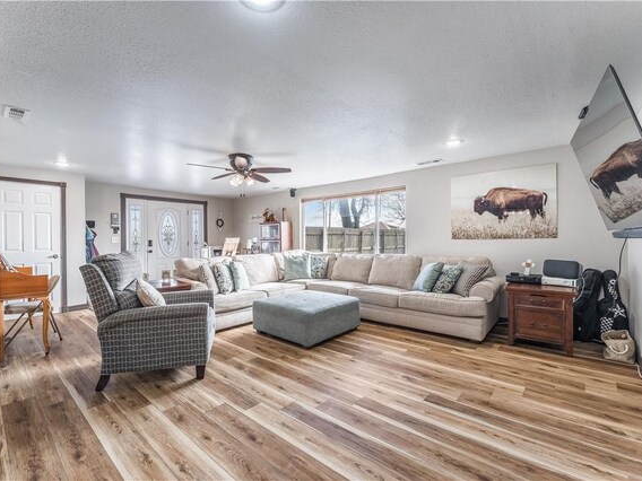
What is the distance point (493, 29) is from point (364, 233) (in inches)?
166

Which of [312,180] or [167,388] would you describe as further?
[312,180]

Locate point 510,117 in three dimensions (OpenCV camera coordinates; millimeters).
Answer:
(1694, -1098, 2808)

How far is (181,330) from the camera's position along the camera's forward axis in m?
2.41

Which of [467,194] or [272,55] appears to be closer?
[272,55]

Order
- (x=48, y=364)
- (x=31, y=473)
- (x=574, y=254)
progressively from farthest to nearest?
(x=574, y=254)
(x=48, y=364)
(x=31, y=473)

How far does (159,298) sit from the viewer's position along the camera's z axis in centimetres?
263

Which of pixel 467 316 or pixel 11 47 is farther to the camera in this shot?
pixel 467 316

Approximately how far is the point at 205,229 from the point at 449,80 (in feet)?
21.5

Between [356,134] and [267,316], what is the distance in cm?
223

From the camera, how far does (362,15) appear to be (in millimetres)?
1484

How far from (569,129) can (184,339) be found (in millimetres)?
4047

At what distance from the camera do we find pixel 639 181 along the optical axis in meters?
1.66

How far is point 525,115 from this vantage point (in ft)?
9.07

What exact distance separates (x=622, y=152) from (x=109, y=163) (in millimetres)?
5256

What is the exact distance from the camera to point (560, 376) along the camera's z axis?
2544 mm

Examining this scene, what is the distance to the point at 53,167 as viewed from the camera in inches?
177

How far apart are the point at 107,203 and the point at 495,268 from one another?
6.78 metres

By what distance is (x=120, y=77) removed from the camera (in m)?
2.00

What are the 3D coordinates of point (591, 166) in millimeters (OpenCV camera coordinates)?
(1876, -513, 2184)

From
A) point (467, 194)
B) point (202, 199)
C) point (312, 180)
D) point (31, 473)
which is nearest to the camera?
point (31, 473)

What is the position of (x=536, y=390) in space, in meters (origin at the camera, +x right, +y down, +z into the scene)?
(1.59, 1.11, 2.32)

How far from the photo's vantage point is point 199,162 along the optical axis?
4.20m
